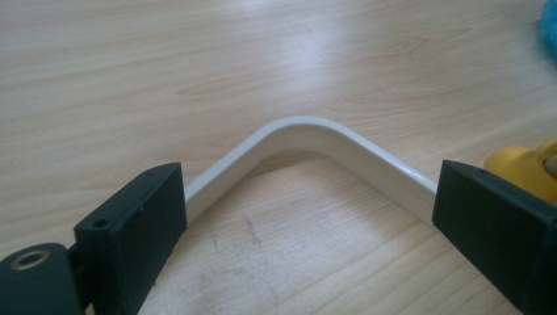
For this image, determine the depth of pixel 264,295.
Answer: 140 mm
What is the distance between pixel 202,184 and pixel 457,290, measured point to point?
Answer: 146 mm
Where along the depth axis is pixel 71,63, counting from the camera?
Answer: 218 mm
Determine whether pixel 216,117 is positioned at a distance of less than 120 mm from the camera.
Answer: No
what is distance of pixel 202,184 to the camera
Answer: 136 mm
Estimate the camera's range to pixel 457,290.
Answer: 152 mm
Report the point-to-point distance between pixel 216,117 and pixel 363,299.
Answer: 146 mm
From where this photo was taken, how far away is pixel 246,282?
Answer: 143 mm
